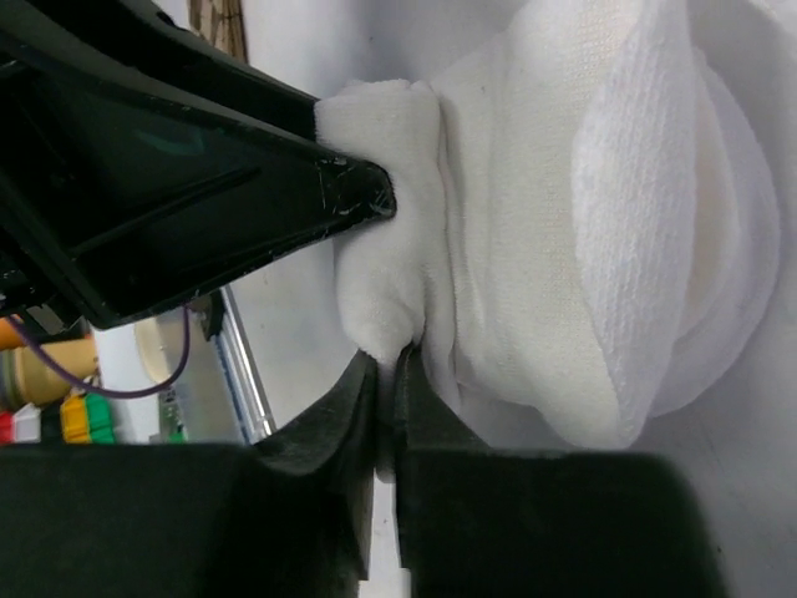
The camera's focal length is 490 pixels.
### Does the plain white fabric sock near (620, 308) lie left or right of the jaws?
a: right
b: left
a

